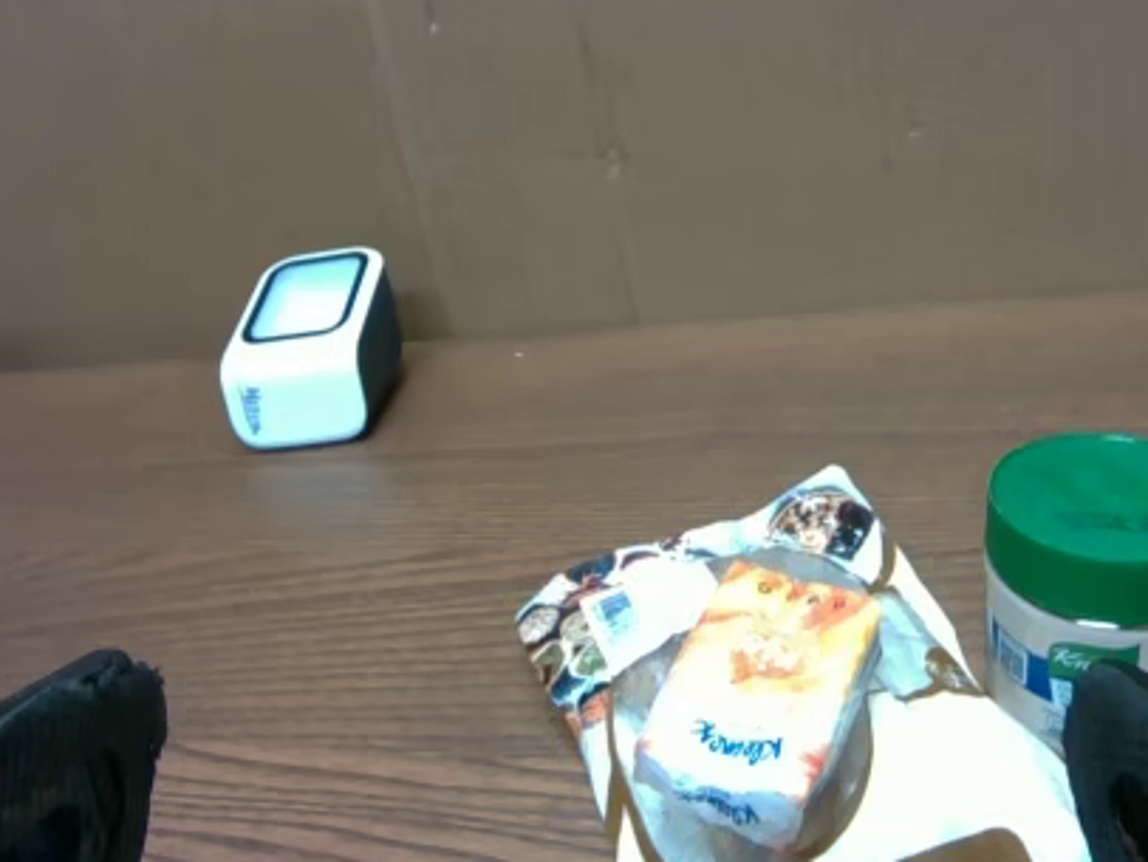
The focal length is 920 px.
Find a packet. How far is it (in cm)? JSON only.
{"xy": [824, 761], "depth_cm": 23.9}
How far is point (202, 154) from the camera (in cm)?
67.7
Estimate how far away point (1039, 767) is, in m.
0.26
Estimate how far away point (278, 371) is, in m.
0.55
